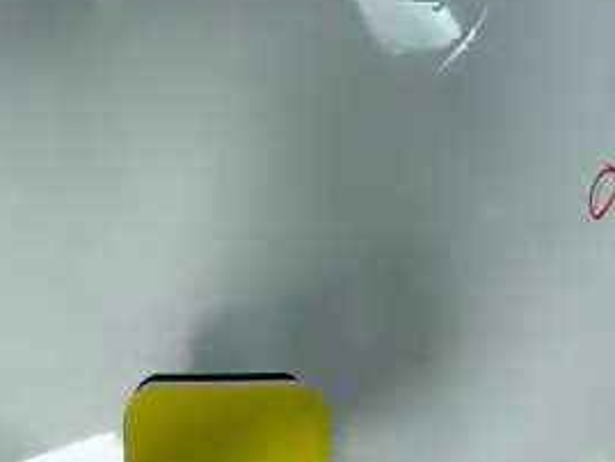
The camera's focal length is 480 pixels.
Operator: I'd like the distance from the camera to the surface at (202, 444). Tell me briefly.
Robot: It's about 9 cm away.
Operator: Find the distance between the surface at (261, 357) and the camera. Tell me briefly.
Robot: That's 17 cm.
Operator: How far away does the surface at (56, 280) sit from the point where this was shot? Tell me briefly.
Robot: The surface at (56, 280) sits about 16 cm away.
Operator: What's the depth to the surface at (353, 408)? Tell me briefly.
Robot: Its depth is about 17 cm.
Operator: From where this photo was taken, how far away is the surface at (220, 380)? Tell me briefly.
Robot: 10 cm, roughly.
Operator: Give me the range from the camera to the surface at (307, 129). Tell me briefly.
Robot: I'd estimate 19 cm.
